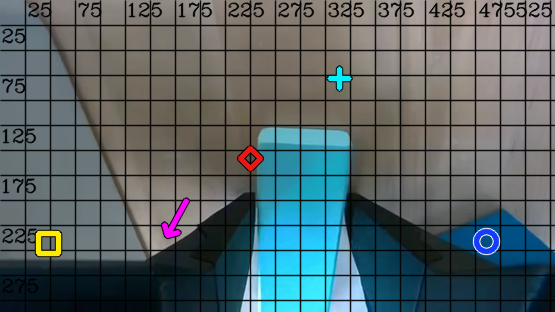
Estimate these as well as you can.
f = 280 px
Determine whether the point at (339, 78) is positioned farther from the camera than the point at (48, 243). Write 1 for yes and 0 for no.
0

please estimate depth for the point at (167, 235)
Approx. 11.8 centimeters

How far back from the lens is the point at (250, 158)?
Approx. 10.2 centimeters

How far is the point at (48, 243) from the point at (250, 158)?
Approx. 9.6 centimeters

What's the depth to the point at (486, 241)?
Approx. 9.8 centimeters

